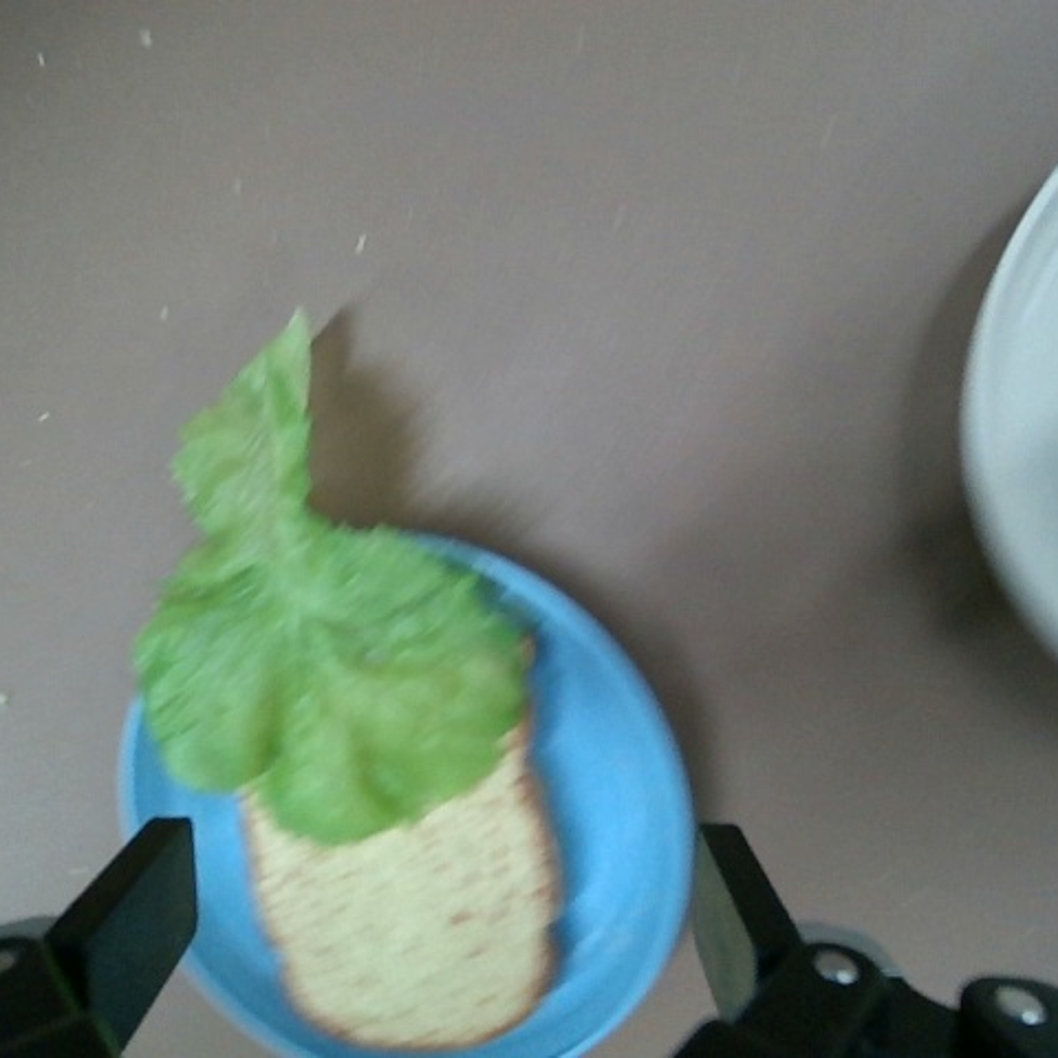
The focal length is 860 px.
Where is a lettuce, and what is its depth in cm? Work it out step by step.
Pixel: (336, 671)
Opposite edges: (177, 458), (423, 813)
Span in the image = sqrt((423 - 177)^2 + (813 - 458)^2) = 432 px
Real span ≈ 13.9 cm
Depth = focal length * real span / span in the image = 860 * 13.9 / 432 = 27.7 cm
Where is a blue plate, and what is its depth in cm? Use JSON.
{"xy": [605, 750], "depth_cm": 27.2}
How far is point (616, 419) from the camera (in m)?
0.267
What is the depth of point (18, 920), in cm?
36.2
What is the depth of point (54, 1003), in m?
0.098
